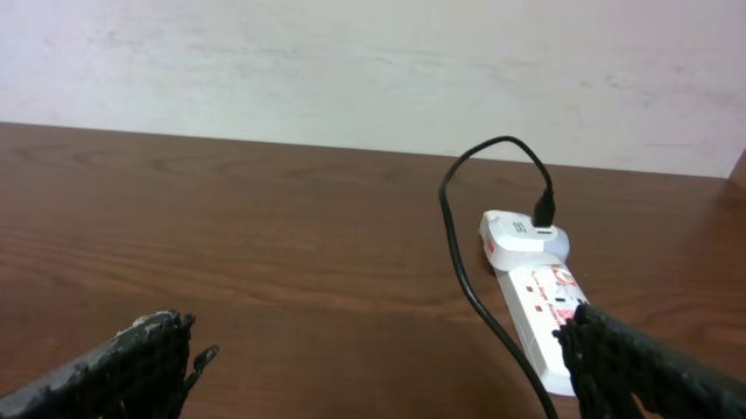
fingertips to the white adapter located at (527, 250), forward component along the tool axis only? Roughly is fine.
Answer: About 21 cm
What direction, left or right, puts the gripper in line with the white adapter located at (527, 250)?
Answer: Right
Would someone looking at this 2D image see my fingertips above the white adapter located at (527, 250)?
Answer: No
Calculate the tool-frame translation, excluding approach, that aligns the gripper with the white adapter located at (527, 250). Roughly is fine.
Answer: Right by 14 cm, then down by 10 cm
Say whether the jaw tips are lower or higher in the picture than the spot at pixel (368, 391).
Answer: Higher
